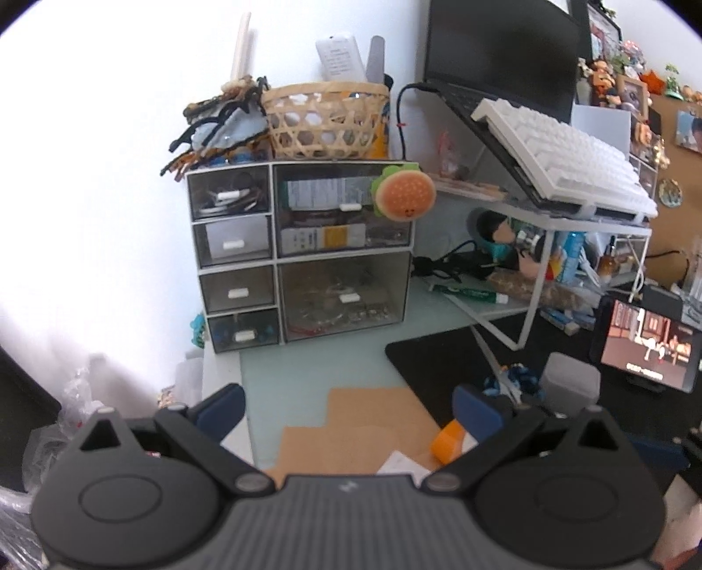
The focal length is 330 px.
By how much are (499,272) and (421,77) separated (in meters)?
0.319

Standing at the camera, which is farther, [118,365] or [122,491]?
[118,365]

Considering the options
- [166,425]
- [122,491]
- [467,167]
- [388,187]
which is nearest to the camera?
[122,491]

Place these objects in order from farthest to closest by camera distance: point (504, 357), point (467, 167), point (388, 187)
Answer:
1. point (467, 167)
2. point (504, 357)
3. point (388, 187)

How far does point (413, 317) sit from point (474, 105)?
28.7 cm

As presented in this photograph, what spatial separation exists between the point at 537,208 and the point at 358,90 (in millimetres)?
201

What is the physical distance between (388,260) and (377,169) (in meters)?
0.097

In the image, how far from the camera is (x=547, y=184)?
9.18 inches

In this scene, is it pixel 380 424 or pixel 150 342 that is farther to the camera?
pixel 150 342

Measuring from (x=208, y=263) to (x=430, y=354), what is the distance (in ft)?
0.779

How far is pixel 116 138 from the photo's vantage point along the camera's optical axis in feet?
0.985

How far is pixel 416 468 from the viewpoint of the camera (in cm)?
19.3

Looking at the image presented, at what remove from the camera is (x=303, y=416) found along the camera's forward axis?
254 millimetres

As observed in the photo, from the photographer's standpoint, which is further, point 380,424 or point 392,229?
point 392,229

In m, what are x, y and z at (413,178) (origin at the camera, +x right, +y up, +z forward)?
(0.059, 0.119, 0.274)

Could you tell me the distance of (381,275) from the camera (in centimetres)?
34.9

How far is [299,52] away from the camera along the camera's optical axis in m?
0.329

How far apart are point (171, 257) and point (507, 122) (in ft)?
1.467

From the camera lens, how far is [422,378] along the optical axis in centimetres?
29.5

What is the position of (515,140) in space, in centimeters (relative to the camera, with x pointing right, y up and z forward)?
(16.2, 16.3, 25.2)

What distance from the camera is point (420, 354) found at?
0.327 m

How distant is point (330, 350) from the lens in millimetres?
337

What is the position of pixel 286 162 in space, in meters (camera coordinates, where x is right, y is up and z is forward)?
(-0.054, 0.129, 0.261)
